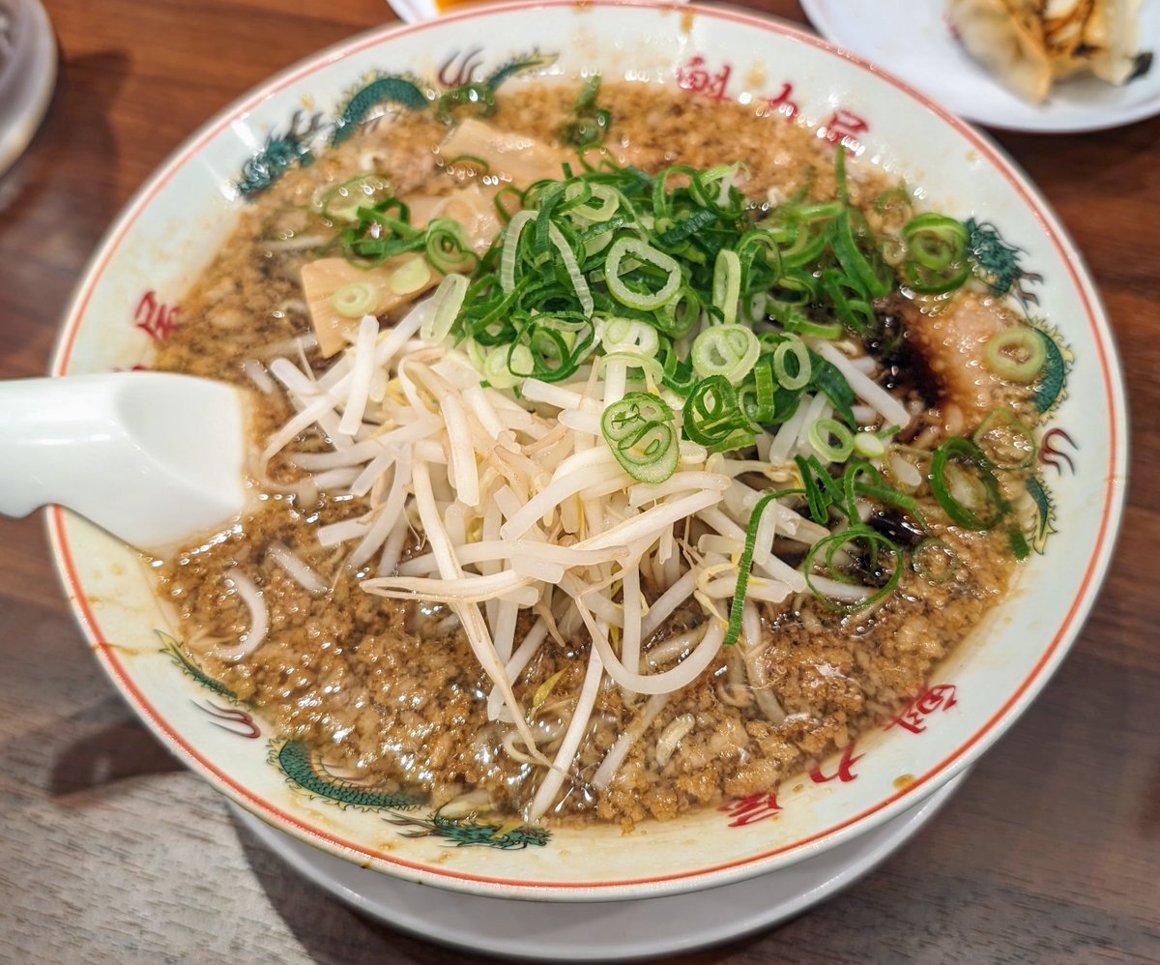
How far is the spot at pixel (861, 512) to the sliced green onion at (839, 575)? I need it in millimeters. 14
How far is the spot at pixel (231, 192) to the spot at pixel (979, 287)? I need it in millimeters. 171
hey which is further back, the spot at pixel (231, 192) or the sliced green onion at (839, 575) spot at pixel (231, 192)
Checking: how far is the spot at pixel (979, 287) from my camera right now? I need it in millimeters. 221
